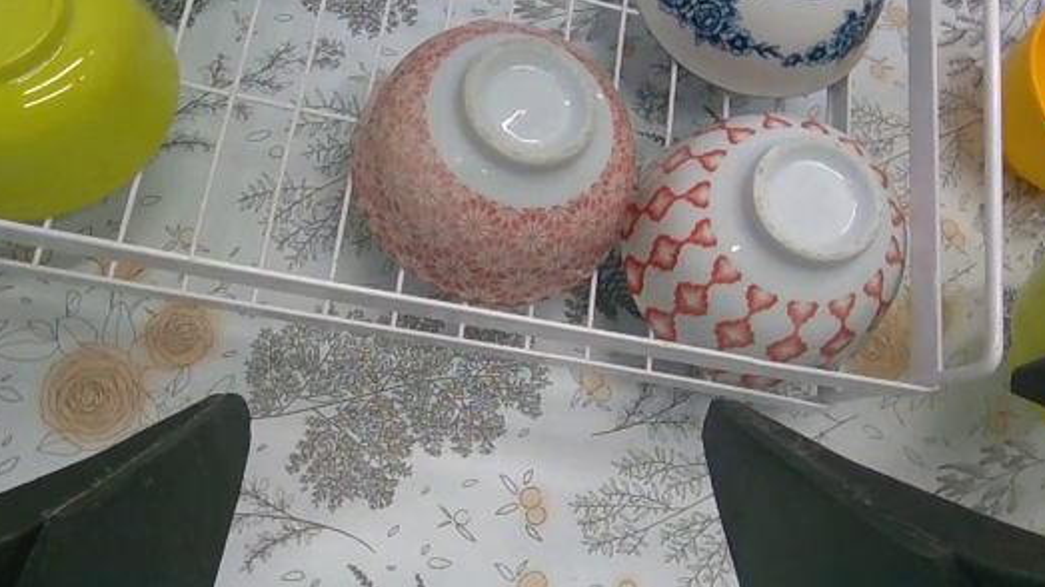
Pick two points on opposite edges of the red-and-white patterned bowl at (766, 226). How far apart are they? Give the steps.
True size ~ 9.3 cm
Edge pixels: (742, 353), (791, 118)
Apparent size = sqrt((791 - 742)**2 + (353 - 118)**2) = 240 px
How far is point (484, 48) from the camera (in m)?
0.28
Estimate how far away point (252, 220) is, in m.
0.35
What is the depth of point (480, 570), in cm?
33.1
